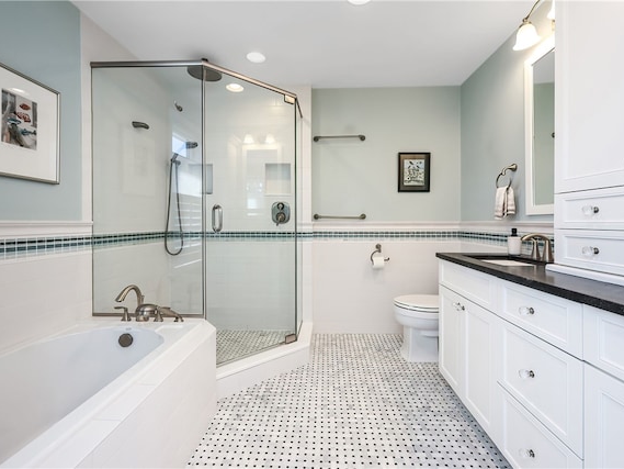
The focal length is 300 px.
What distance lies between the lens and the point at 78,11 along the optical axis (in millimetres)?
1756

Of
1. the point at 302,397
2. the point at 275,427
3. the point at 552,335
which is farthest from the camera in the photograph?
the point at 302,397

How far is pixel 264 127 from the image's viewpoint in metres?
2.56

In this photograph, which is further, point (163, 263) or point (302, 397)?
point (163, 263)

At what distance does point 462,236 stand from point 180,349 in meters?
2.50

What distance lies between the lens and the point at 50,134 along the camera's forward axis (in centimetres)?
159

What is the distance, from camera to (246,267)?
8.56ft

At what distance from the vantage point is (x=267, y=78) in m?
2.68

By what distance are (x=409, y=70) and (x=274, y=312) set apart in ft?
7.68

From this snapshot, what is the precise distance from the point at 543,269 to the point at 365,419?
1.17m

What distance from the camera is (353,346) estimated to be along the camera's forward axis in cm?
260

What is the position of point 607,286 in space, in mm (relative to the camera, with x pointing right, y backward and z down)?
(1006, -1026, 176)

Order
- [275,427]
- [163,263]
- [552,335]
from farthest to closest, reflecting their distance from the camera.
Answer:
[163,263] → [275,427] → [552,335]

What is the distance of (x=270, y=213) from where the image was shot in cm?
261

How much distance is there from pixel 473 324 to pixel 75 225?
227cm

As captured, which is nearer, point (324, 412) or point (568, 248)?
point (568, 248)

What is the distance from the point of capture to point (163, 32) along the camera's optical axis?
200 cm

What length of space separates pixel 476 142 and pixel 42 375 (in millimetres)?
3215

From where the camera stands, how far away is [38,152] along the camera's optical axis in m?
1.51

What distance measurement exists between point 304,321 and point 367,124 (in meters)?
1.96

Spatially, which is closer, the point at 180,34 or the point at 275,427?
the point at 275,427

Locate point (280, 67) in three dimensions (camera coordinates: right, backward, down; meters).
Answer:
(-0.26, -2.47, -1.37)

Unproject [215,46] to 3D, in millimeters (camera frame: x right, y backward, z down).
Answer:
(-698, -2175, -1354)
